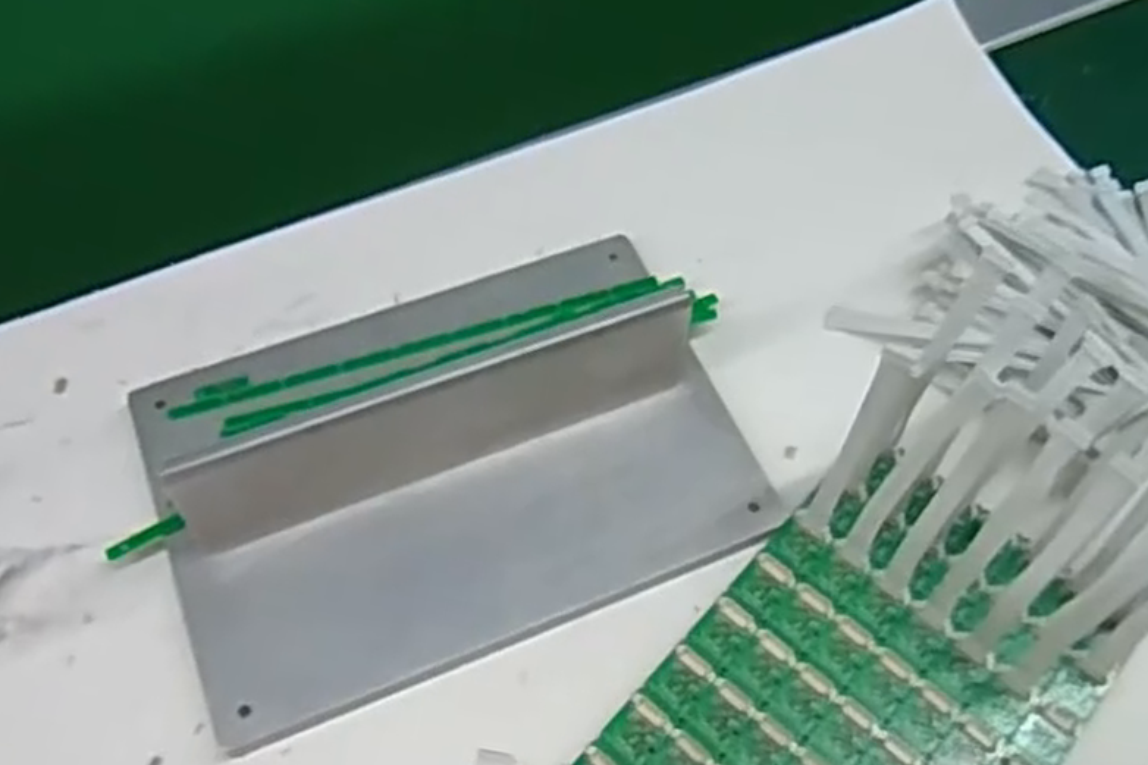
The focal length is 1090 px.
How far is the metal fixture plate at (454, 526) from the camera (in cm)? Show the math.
Edges: (174, 588), (709, 375)
Physical size: about 19.3 cm
Size in the image = sqrt((709 - 174)^2 + (588 - 375)^2) = 576 px
Depth = focal length * physical size / size in the image = 1090 * 19.3 / 576 = 36.5 cm
